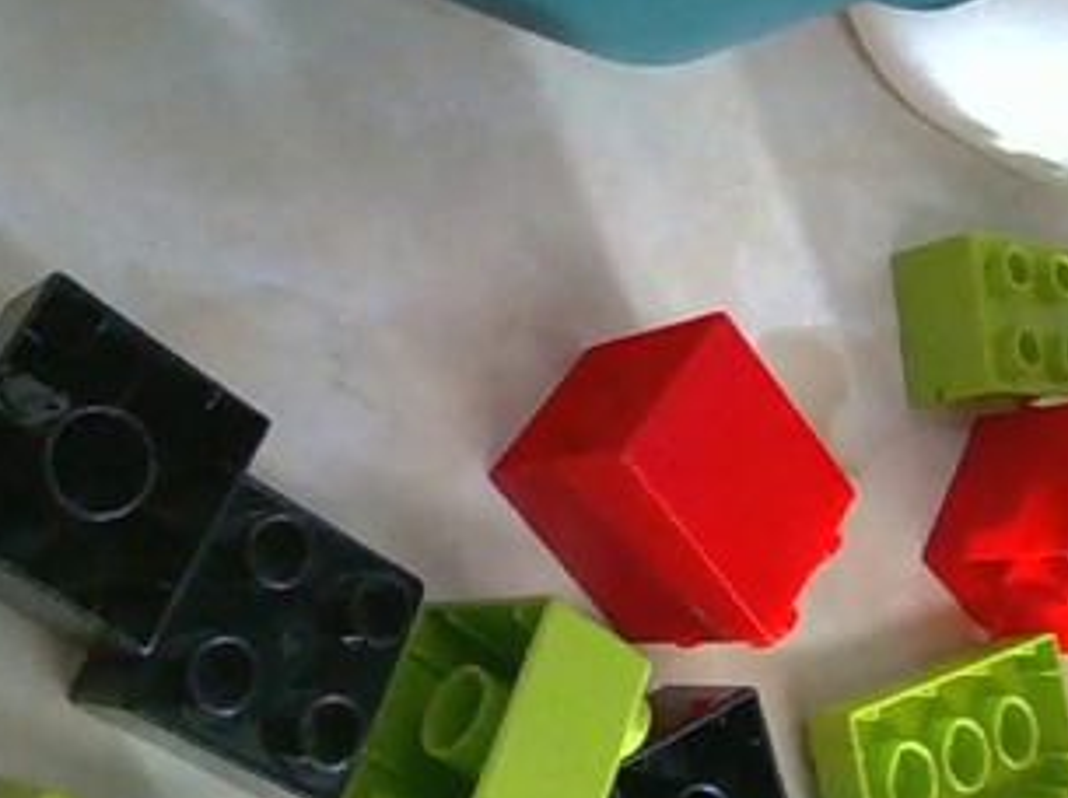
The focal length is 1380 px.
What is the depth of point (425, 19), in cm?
22.4
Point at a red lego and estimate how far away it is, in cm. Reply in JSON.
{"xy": [670, 474], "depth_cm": 19.4}
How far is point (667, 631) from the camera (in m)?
0.215
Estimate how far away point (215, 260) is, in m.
0.194
